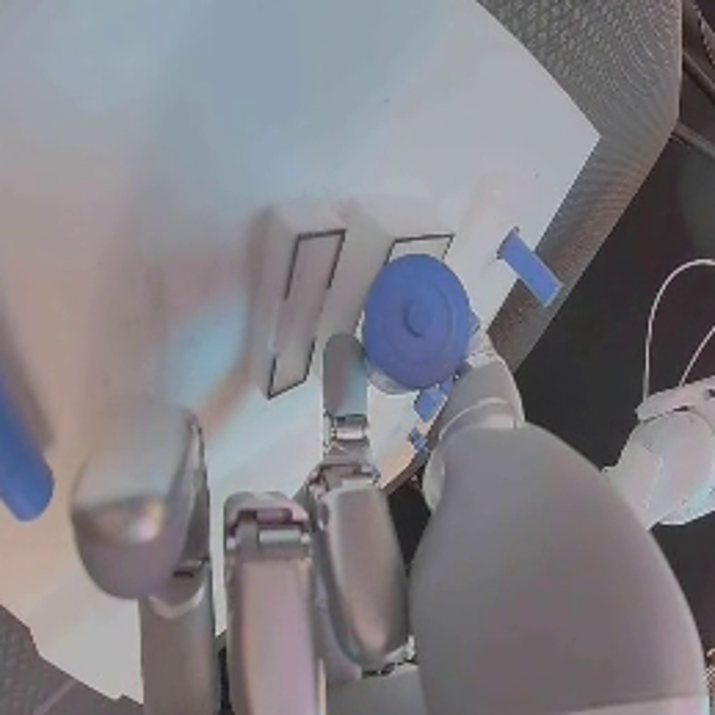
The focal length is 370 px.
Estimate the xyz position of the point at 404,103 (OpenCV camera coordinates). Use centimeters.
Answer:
(1.3, -6.5, 11.1)

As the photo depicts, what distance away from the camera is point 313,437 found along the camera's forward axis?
0.685 ft

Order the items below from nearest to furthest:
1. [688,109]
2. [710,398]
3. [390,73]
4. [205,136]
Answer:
[205,136]
[390,73]
[710,398]
[688,109]

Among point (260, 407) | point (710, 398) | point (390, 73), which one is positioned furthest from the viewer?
point (710, 398)

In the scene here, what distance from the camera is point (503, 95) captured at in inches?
5.48

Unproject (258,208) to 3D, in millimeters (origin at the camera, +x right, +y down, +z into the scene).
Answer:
(-27, -33, 100)

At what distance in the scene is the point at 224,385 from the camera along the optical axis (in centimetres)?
13.0

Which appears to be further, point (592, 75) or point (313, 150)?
point (592, 75)

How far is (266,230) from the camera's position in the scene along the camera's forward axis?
10.6cm

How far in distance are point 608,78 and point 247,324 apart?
0.251m

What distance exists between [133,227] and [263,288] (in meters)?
0.044

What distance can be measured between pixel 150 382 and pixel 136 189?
0.157 ft

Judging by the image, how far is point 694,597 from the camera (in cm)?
65.8

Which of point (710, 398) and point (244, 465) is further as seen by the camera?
point (710, 398)

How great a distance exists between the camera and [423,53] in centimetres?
10.3

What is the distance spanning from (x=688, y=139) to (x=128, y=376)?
786 millimetres

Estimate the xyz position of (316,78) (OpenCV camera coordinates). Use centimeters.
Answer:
(-1.2, -5.6, 8.8)

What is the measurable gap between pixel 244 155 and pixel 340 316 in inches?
2.32

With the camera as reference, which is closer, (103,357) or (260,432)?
(103,357)

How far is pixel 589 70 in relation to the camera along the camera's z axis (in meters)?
0.172

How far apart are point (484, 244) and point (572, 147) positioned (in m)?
0.093

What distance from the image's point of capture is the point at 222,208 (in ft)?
0.301

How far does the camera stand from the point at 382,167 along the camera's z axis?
123 millimetres
